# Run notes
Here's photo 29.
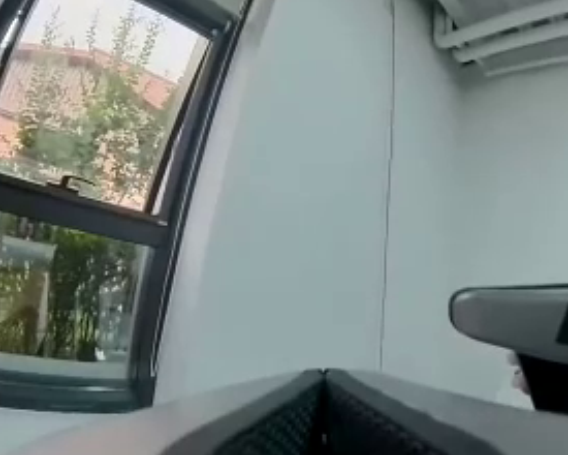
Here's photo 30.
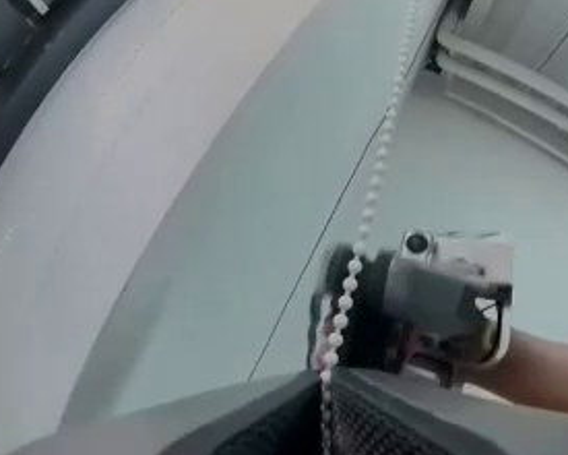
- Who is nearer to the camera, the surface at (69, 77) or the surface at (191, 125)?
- The surface at (191, 125).
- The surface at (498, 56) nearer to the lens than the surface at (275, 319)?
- No.
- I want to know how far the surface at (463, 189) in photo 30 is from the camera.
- 172.0 centimeters.
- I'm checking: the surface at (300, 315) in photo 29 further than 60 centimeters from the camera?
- Yes.
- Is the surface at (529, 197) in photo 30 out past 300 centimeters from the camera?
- No.
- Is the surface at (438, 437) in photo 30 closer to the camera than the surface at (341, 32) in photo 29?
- Yes.
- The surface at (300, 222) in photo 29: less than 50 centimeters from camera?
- No.
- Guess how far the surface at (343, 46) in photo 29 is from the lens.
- 112.3 centimeters.
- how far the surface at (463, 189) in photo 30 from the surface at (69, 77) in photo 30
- 196.1 centimeters.
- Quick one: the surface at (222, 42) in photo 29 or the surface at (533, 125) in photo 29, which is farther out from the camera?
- The surface at (533, 125) in photo 29.
